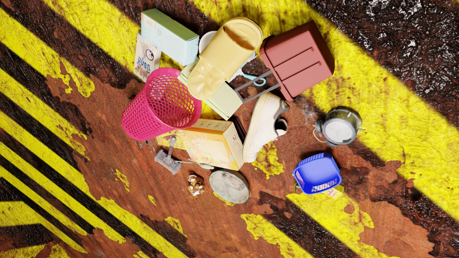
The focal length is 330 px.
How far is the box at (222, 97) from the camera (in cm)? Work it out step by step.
Edges: (185, 66), (235, 111)
Real size parallel to the image plane ≈ 19.1 cm
Apparent size = √((235 - 185)² + (111 - 66)²) = 67 px
Distance = focal length × real size / apparent size = 330 × 19.1 / 67 = 94.1 cm
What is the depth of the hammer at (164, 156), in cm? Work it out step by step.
Edges: (175, 137), (156, 161)
Real size parallel to the image plane ≈ 10.6 cm
Apparent size = √((175 - 156)² + (161 - 137)²) = 31 px
Distance = focal length × real size / apparent size = 330 × 10.6 / 31 = 112.8 cm
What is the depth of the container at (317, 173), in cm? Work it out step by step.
Edges: (297, 184), (336, 164)
Real size parallel to the image plane ≈ 12.1 cm
Apparent size = √((336 - 297)² + (184 - 164)²) = 44 px
Distance = focal length × real size / apparent size = 330 × 12.1 / 44 = 90.8 cm
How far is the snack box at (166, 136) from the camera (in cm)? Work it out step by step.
Edges: (155, 137), (185, 149)
Real size parallel to the image plane ≈ 11.2 cm
Apparent size = √((185 - 155)² + (149 - 137)²) = 32 px
Distance = focal length × real size / apparent size = 330 × 11.2 / 32 = 115.5 cm
